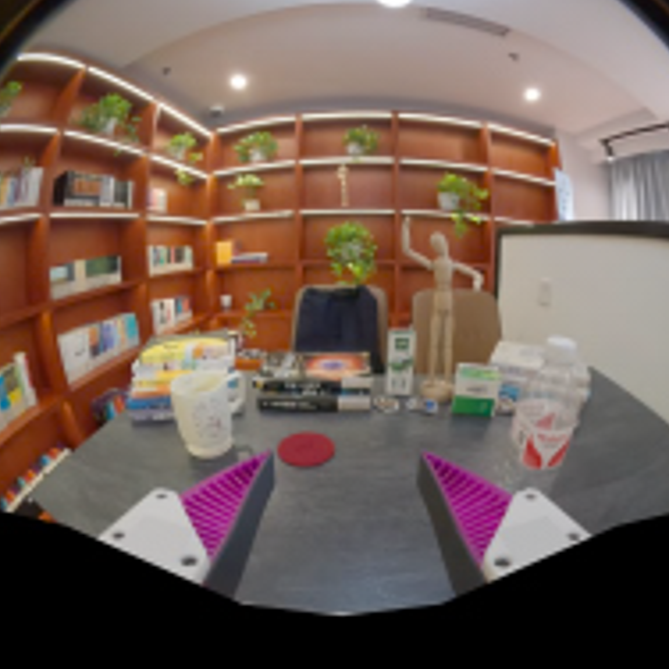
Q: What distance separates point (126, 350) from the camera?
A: About 1.62 m.
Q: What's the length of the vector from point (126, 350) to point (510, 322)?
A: About 2.14 m.
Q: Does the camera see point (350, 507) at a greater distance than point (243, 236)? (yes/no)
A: No.
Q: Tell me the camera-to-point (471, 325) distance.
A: About 1.19 m.
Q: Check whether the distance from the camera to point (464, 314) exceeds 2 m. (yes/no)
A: No.
